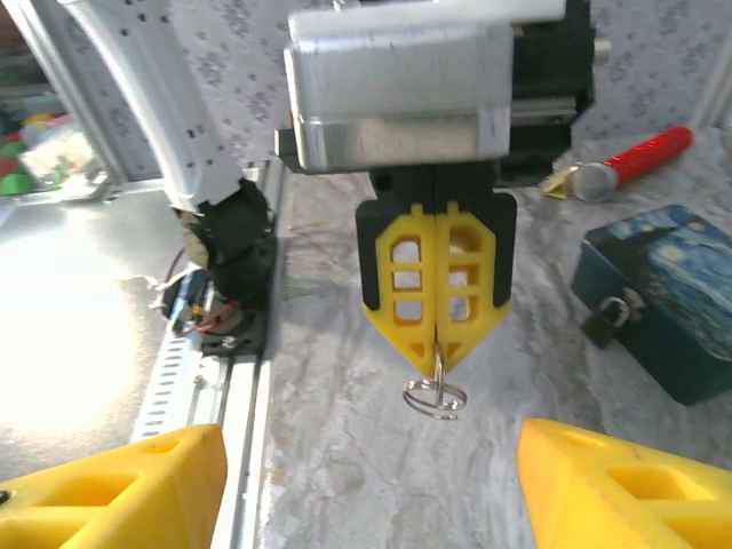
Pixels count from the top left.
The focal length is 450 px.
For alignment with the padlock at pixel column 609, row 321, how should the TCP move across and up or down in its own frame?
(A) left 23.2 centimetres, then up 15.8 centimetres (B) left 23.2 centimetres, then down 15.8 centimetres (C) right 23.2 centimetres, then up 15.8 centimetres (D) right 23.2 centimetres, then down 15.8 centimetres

D

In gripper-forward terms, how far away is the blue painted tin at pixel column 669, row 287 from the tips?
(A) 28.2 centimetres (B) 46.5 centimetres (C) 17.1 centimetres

A

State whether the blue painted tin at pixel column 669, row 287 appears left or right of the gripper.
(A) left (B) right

B

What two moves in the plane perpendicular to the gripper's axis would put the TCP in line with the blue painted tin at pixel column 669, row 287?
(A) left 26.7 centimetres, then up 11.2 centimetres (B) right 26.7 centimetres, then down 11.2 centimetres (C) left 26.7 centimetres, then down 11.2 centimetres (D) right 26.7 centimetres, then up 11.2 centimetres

B

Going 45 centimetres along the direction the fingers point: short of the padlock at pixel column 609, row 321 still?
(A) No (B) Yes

A

